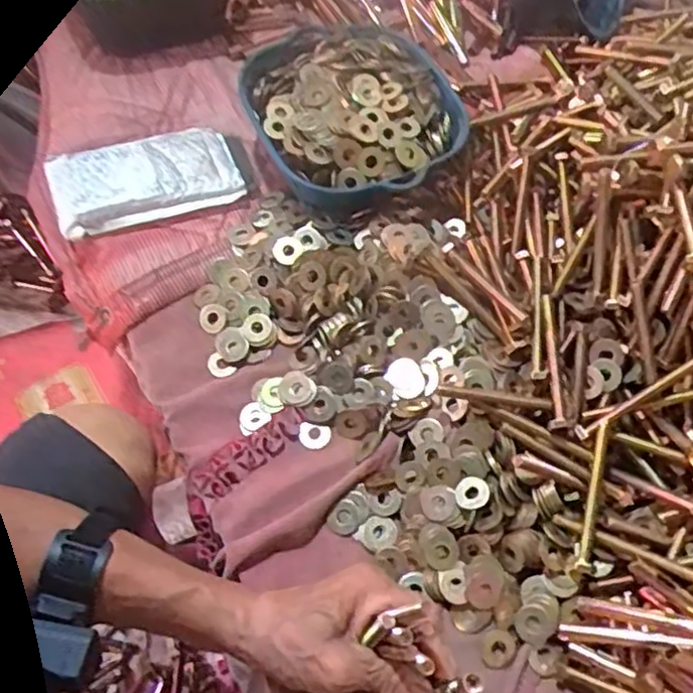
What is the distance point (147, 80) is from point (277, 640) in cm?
52.6

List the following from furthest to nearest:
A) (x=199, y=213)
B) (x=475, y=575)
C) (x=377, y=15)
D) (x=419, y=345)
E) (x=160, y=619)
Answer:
(x=377, y=15) → (x=199, y=213) → (x=419, y=345) → (x=475, y=575) → (x=160, y=619)

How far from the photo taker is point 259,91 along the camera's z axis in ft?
2.080

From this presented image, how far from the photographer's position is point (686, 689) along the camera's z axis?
43.9 centimetres

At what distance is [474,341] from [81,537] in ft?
1.054

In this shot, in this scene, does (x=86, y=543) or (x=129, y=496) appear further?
(x=129, y=496)

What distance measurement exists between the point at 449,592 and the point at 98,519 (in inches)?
9.77

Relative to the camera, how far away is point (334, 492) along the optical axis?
1.731ft

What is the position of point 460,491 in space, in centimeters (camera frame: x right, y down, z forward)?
(8.3, 10.5, 51.4)

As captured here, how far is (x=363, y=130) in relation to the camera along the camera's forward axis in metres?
0.607

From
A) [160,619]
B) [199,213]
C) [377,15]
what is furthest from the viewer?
[377,15]

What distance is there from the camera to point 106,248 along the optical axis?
60.9 cm

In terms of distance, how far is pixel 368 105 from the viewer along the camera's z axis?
2.072ft

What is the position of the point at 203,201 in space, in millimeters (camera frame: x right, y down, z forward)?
(-127, -128, 627)

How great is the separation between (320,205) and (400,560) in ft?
0.977

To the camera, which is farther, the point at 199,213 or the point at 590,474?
the point at 199,213

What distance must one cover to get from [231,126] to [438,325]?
0.966 feet

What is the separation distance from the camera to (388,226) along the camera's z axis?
60.4 centimetres

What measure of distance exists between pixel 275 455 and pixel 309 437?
1.19 inches

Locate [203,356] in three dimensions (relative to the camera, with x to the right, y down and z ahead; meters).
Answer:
(-0.119, 0.008, 0.590)

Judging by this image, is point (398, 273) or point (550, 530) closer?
point (550, 530)

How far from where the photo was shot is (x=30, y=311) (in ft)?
3.592

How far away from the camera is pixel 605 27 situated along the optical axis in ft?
2.546
